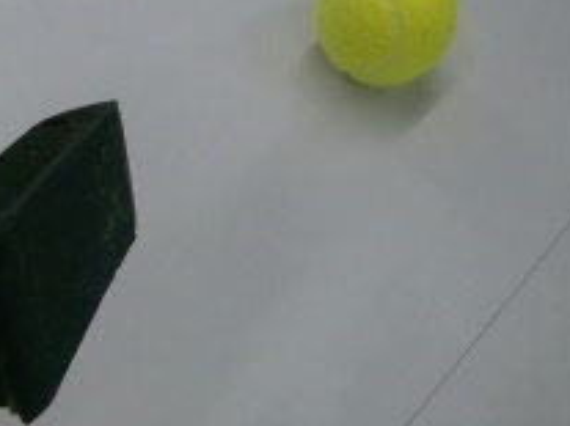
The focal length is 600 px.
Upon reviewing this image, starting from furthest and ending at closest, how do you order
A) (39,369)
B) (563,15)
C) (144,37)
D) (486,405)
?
(563,15), (144,37), (486,405), (39,369)

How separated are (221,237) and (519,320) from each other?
0.409ft

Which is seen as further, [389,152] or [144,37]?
[144,37]

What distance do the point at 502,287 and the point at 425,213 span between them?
45 millimetres

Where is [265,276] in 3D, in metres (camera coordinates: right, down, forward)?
(-0.007, 0.024, 0.236)

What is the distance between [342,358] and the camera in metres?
0.222

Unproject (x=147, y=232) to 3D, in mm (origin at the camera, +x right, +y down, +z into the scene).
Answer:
(-53, 7, 241)

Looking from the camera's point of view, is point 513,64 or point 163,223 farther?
point 513,64

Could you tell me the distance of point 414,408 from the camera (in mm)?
216

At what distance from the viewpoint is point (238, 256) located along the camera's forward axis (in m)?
0.239

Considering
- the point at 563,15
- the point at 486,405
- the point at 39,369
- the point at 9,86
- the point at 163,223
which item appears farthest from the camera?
the point at 563,15

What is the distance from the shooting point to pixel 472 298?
0.240m

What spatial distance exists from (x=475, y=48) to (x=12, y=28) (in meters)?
0.234

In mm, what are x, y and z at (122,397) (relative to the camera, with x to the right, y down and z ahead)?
(-54, 62, 209)

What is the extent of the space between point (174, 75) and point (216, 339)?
0.425ft

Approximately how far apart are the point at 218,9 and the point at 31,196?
0.257 metres

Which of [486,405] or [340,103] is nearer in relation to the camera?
[486,405]

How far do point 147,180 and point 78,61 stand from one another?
0.075 meters

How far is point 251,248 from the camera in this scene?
0.241 meters

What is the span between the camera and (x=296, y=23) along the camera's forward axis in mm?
311

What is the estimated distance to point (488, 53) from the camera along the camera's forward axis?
0.315 metres

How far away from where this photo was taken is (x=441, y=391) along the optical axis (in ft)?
0.721

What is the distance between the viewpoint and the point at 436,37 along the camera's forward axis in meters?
0.255
